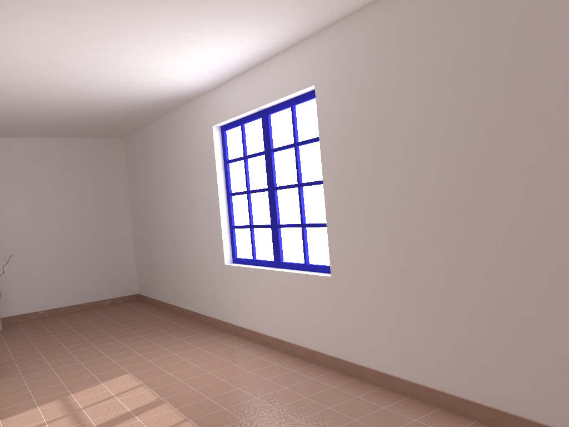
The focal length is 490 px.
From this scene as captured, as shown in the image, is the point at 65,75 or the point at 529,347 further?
the point at 65,75

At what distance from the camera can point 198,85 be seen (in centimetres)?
477

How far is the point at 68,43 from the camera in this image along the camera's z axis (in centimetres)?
336

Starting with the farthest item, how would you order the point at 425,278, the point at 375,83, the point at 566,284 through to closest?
the point at 375,83 → the point at 425,278 → the point at 566,284

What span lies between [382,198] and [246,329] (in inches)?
89.1

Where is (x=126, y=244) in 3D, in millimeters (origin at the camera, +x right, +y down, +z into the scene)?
(-2402, 470, 7513)

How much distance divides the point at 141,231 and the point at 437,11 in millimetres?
5526

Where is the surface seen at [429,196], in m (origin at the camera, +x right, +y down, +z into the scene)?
(0.84, -0.10, 2.87)

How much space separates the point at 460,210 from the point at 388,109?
80 centimetres

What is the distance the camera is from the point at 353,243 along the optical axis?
11.3ft

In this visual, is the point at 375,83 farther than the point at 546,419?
Yes

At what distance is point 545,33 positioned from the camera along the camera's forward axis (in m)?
2.26

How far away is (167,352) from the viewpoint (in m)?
4.59

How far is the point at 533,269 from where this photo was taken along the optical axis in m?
2.40

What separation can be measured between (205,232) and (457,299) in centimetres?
324

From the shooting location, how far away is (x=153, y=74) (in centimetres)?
426

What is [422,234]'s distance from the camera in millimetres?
2939

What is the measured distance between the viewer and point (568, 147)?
221cm

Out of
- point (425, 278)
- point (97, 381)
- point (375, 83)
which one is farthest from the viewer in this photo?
point (97, 381)

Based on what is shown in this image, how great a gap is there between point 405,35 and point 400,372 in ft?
6.88

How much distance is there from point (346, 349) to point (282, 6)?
7.82 feet

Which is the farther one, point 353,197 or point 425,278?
point 353,197

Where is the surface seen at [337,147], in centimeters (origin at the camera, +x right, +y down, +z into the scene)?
(37, -47, 351)
